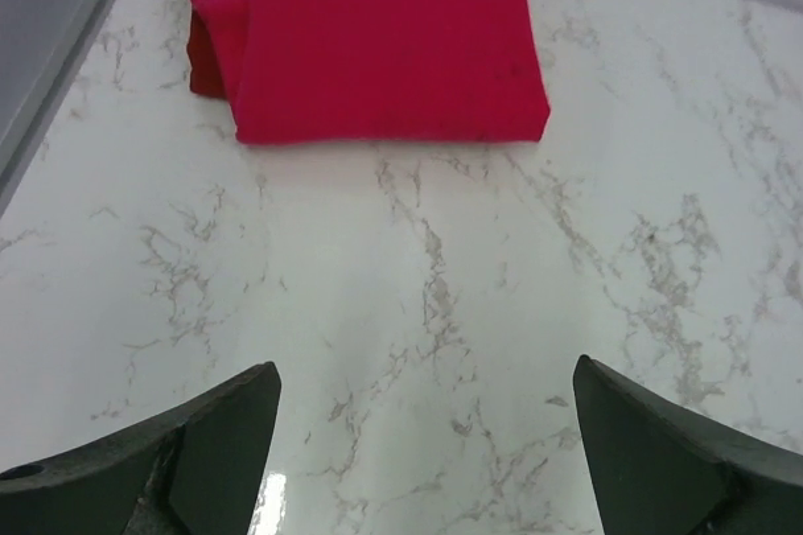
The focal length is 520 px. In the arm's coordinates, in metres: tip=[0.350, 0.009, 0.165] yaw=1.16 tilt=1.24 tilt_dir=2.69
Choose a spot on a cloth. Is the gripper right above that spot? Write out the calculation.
Cloth: pixel (318, 65)
Spot straight below the gripper: (389, 438)
Gap right in the image ≈ -0.052 m
Gap up in the image ≈ 0.212 m
Image right, in the arm's axes = (cos(yaw), sin(yaw)) = (cos(1.16), sin(1.16)) = (0.399, 0.917)
Image up, in the arm's axes = (-sin(yaw), cos(yaw)) = (-0.917, 0.399)
Move = gap right * image right + gap up * image up = -0.052 * (0.399, 0.917) + 0.212 * (-0.917, 0.399) = (-0.215, 0.037) m
New position = tip + move = (0.350, 0.009) + (-0.215, 0.037) = (0.135, 0.046) m
Length of the move = sqrt((-0.215)^2 + 0.037^2) = 0.218 m
Lined up (within 0.02 m)? 0.218 >= 0.02, so no
